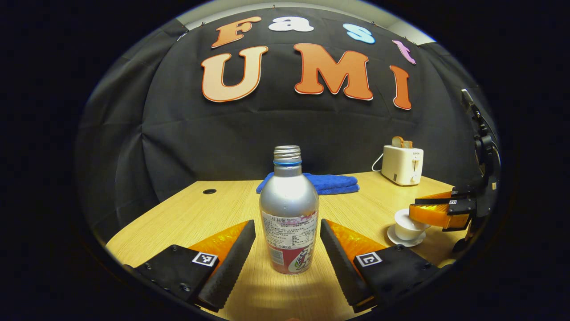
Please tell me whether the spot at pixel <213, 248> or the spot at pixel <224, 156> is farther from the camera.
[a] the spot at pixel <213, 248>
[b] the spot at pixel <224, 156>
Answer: b
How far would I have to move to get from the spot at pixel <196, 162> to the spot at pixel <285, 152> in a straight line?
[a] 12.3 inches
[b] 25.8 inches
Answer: b
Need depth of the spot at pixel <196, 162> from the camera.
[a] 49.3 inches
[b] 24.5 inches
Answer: b
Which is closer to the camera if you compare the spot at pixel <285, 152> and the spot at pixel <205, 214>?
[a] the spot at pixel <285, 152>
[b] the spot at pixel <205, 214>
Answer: a
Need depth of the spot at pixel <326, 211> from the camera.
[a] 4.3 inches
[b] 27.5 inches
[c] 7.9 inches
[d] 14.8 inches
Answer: d
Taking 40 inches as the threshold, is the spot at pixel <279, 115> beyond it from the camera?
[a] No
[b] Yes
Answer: a
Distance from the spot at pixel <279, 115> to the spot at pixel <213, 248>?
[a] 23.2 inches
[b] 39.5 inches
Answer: a
